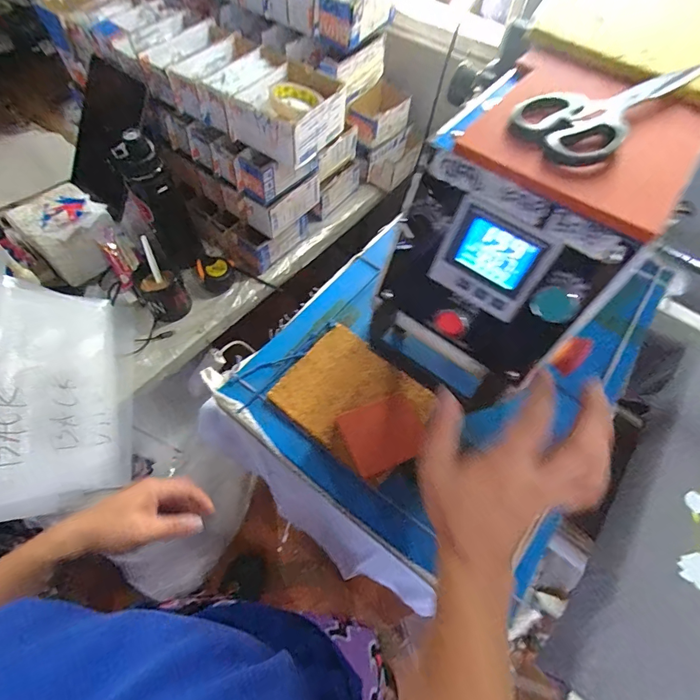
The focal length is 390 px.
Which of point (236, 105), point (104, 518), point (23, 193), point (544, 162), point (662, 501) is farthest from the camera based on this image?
point (23, 193)

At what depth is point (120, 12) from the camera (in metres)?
0.764

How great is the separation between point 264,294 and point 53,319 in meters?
0.382

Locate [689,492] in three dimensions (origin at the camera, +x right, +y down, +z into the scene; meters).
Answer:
(0.471, 0.199, 0.550)

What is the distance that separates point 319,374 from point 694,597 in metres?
0.535

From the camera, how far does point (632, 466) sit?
2.037ft

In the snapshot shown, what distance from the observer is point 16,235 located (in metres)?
0.785

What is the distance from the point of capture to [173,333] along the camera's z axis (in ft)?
2.567

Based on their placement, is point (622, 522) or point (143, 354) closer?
point (622, 522)

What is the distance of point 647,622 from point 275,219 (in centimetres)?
83.1

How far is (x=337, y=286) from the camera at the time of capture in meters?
0.592

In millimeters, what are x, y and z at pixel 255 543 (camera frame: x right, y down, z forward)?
(-314, 640, 1303)

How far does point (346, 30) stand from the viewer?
0.694 meters

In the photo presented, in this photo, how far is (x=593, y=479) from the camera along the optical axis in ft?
0.943

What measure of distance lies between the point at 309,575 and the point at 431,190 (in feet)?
4.311

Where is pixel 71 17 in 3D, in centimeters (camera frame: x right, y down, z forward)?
(-54.8, -65.1, 77.5)

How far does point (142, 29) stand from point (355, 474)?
35.35 inches

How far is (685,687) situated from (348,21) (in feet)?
3.421

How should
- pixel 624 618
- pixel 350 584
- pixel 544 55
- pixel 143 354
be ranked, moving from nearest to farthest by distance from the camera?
pixel 544 55
pixel 624 618
pixel 143 354
pixel 350 584

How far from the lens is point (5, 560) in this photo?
36.5 cm

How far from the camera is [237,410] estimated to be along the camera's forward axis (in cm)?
47.7

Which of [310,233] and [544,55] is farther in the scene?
[310,233]
